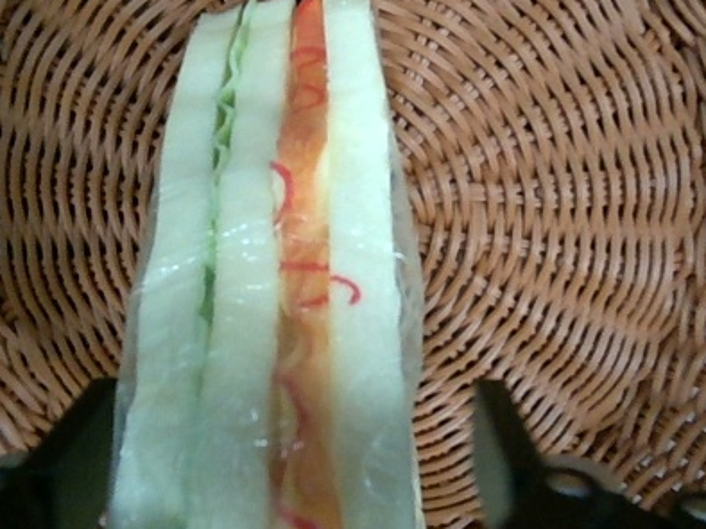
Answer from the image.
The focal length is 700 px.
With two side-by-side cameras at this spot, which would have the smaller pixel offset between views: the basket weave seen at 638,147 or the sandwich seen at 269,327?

the basket weave

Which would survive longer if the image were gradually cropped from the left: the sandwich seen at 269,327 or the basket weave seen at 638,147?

the basket weave

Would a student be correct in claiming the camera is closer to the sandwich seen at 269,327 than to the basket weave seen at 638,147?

yes

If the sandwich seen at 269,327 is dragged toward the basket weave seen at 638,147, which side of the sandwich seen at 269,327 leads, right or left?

right

